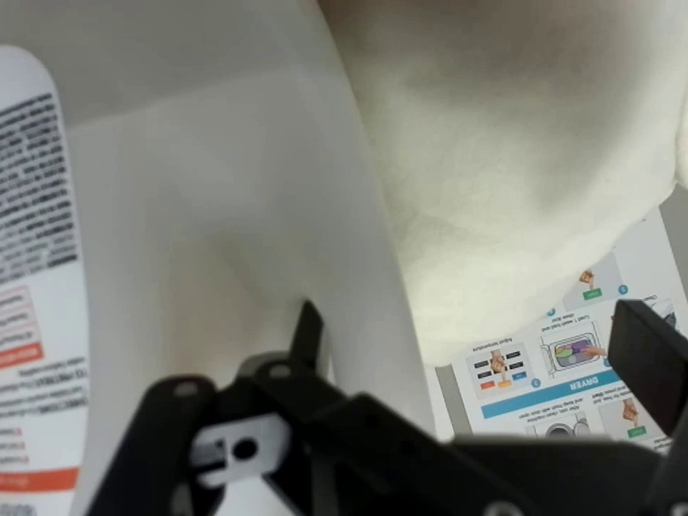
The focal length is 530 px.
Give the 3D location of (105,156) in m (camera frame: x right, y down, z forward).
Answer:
(-0.063, -0.027, 0.142)

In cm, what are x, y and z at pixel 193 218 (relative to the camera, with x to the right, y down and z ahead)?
(-4.1, -1.1, 14.7)

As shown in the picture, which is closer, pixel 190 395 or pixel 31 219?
pixel 190 395

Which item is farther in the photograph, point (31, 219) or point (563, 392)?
point (563, 392)

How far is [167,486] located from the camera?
0.274ft

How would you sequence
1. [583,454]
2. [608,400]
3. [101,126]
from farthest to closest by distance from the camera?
[608,400], [101,126], [583,454]

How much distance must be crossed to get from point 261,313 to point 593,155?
0.420 feet

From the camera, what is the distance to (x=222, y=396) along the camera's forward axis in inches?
4.50

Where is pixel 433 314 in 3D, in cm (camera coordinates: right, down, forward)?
(3.7, 2.4, 21.7)

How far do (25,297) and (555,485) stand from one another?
138 mm

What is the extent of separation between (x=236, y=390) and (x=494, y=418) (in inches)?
34.46

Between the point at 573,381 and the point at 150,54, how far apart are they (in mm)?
909

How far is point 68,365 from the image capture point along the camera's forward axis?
14.3 centimetres

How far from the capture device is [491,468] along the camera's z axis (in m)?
0.09

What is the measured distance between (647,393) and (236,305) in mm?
113

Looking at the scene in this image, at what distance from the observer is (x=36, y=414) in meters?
0.15

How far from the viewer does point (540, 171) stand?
185 millimetres

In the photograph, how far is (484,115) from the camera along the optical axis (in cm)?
17.5

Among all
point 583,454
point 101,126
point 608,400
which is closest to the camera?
point 583,454

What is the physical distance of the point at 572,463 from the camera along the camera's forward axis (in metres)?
0.09

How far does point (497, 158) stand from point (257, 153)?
0.281ft

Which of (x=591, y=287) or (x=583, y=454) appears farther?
(x=591, y=287)

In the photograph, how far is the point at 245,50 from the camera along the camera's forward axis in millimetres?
145
